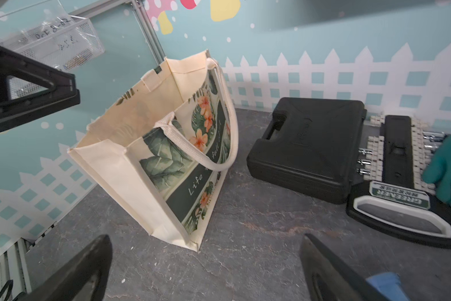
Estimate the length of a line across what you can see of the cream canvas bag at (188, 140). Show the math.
True size ≈ 28.5 cm
Endpoints: (123, 207), (230, 98)
Apparent size = √((230 − 123)² + (207 − 98)²) = 153 px
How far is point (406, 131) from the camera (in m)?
0.40
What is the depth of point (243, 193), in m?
0.44
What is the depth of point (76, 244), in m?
0.50
